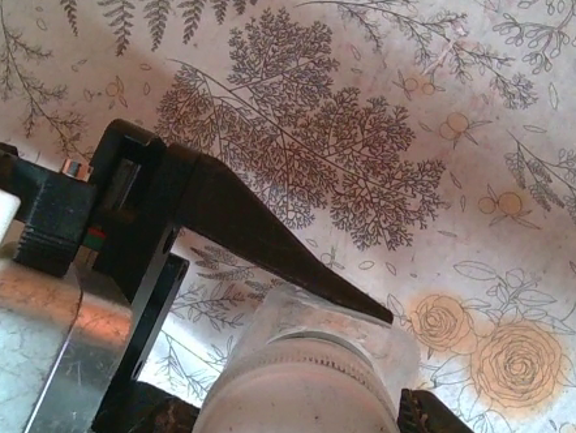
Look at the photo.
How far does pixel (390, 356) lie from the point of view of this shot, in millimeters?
159 mm
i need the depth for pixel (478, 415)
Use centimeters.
24 cm
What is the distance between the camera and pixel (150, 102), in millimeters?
275 mm
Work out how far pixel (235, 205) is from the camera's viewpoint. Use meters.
0.15 m
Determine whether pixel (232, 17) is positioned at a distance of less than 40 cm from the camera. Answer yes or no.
yes
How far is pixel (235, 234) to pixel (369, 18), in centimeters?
17 cm
